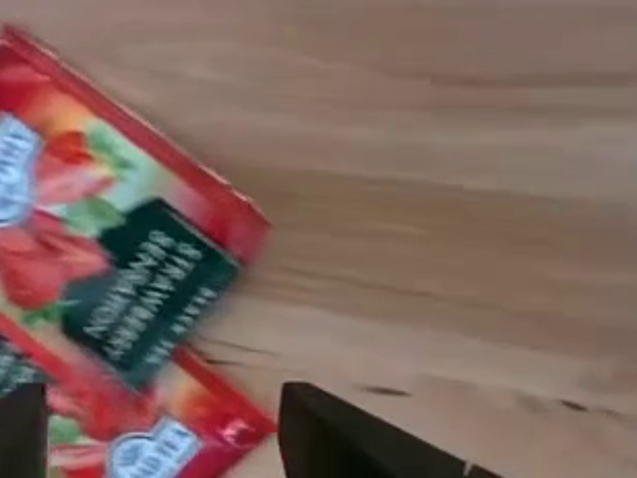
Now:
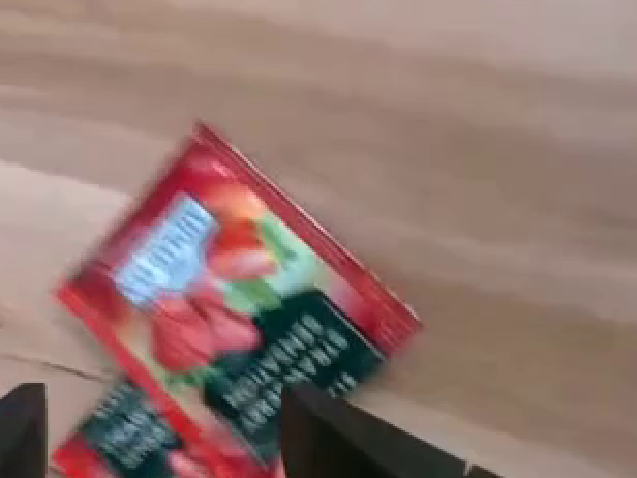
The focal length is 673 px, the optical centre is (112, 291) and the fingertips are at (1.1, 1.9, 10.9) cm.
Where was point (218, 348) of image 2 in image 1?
[68, 278]
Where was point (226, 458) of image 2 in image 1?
[98, 388]
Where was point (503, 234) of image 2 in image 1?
[346, 111]
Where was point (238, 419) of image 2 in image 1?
[103, 348]
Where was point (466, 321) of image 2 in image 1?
[319, 211]
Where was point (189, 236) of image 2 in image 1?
[14, 159]
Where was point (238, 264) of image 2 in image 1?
[72, 184]
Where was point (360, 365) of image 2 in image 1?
[217, 276]
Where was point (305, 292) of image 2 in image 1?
[147, 205]
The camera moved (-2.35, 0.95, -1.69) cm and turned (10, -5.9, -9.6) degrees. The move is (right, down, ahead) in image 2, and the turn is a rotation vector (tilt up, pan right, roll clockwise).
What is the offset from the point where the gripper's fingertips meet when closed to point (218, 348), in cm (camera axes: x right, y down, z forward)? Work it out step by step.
In image 1: (68, 278)
Lens distortion: small
Corrected for the turn = (68, 278) rotated by (-10, 5.9, 9.6) degrees = (130, 394)
Disparity in x = 130 - 218 = -88 px
Pixels from centre = 130 - 112 = 18 px
Depth = (focal length × move right - pixels from centre × move ahead) / disparity = (673 × (-2.35) - 18 × (-1.69)) / (-88) = (-1581.55 - (-30.42)) / (-88) = -1551.13 / (-88) = 17.6 cm
Right of the camera = (x - centre x) × depth / focal length = (218 - 112) × 17.6 / 673 = 2.8 cm
Down from the camera = (y - centre y) × depth / focal length = (348 - 291) × 17.6 / 673 = 1.5 cm
From the fingertips = (right, down, depth) - fingertips = (2.8, 1.5, 17.6) - (1.1, 1.9, 10.9) = (1.7, -0.4, 6.7) cm
Between the fingers? no
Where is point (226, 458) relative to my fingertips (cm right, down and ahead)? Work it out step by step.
In image 1: (98, 388)
Lens distortion: small
Corrected for the turn = (98, 388) rotated by (-10, 5.9, 9.6) degrees = (141, 514)
Disparity in x = 141 - 226 = -85 px
Pixels from centre = 141 - 112 = 29 px
Depth = (focal length × move right - pixels from centre × move ahead) / disparity = (673 × (-2.35) - 29 × (-1.69)) / (-85) = (-1581.55 - (-49.01)) / (-85) = -1532.54 / (-85) = 18.0 cm
Right of the camera = (x - centre x) × depth / focal length = (226 - 112) × 18.0 / 673 = 3.0 cm
Down from the camera = (y - centre y) × depth / focal length = (458 - 291) × 18.0 / 673 = 4.5 cm
From the fingertips = (right, down, depth) - fingertips = (3.0, 4.5, 18.0) - (1.1, 1.9, 10.9) = (1.9, 2.6, 7.1) cm
Between the fingers? no
